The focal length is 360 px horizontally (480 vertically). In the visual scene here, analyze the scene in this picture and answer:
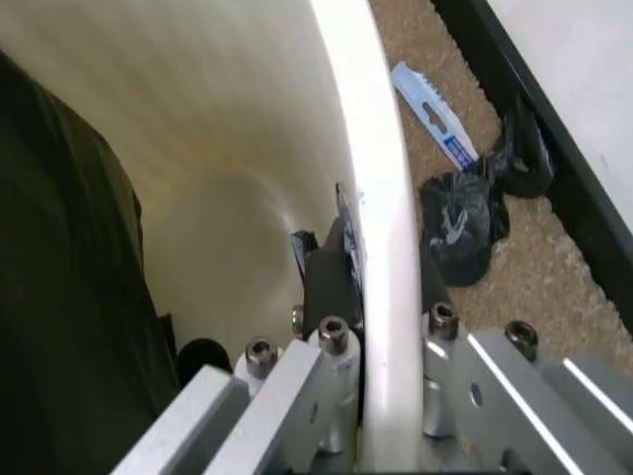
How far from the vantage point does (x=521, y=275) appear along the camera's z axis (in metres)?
0.316

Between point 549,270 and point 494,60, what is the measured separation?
0.147m

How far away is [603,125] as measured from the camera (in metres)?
0.242

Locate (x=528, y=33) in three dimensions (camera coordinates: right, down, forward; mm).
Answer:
(160, -116, 265)

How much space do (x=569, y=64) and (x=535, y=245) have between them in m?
0.121

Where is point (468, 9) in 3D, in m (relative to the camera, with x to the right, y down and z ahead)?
(0.132, -0.148, 0.305)

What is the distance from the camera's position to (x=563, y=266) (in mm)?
311

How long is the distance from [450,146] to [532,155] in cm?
6.9

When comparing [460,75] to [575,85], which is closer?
[575,85]

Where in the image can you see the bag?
(49, 298)

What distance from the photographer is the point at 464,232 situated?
323mm

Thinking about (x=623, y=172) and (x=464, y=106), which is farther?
(x=464, y=106)

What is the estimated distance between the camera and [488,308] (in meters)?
0.317

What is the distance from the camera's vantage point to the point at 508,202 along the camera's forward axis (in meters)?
0.321

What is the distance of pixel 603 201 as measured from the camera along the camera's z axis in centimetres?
26.8

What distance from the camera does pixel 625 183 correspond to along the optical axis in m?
0.245

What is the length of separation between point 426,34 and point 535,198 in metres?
0.155
